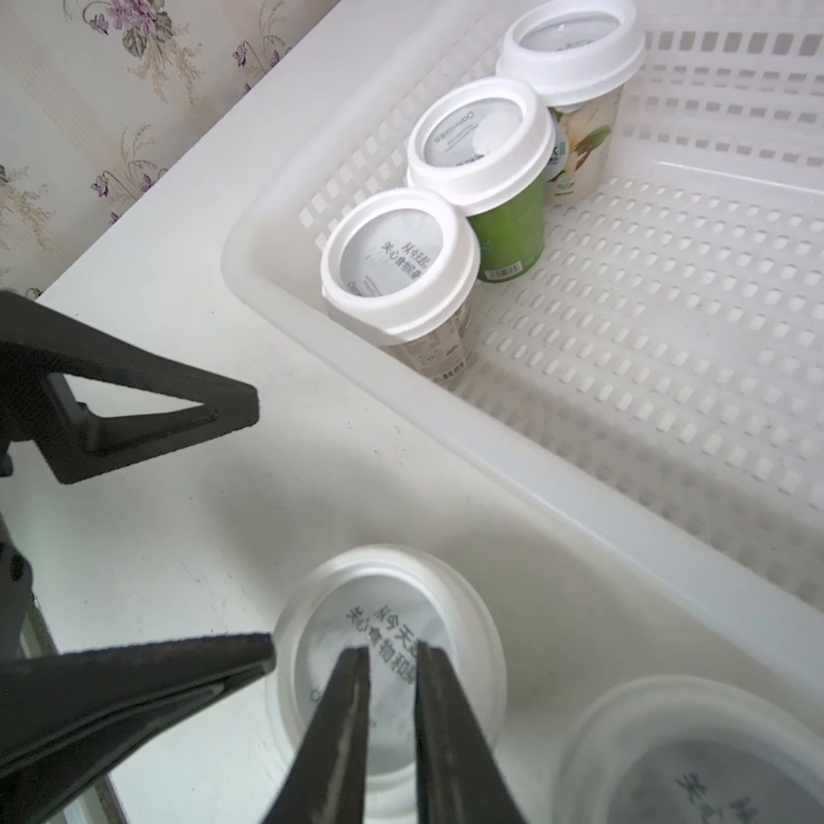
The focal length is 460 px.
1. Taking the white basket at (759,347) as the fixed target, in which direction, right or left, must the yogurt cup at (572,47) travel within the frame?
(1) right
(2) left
(1)
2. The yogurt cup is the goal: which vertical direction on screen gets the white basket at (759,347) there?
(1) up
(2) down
(1)
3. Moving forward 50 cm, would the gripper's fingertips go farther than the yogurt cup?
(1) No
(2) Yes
(2)
